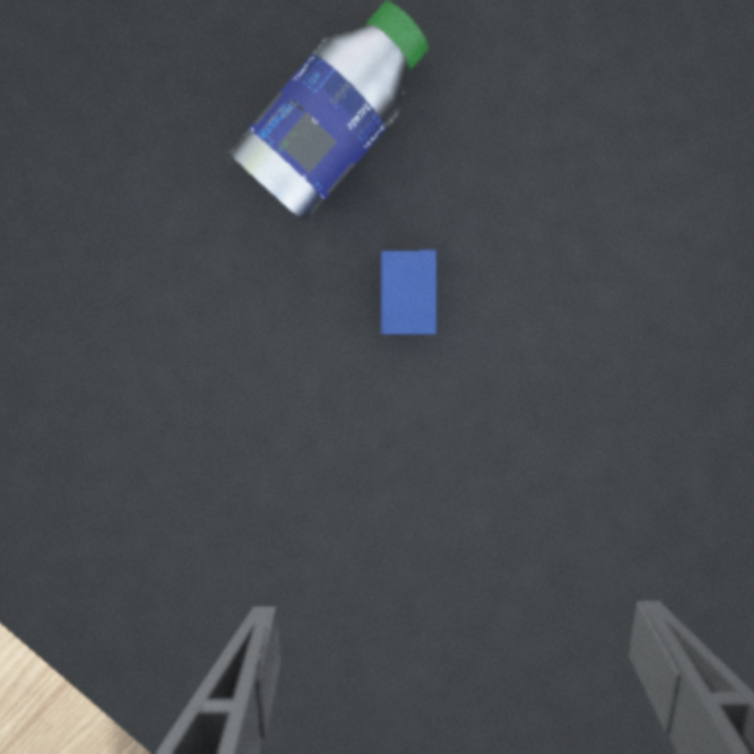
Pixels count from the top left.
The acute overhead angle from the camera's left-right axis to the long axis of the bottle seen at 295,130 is 48 degrees.
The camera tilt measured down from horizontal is 83 degrees.
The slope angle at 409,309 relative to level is 0 degrees.
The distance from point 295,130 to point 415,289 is 0.099 metres.
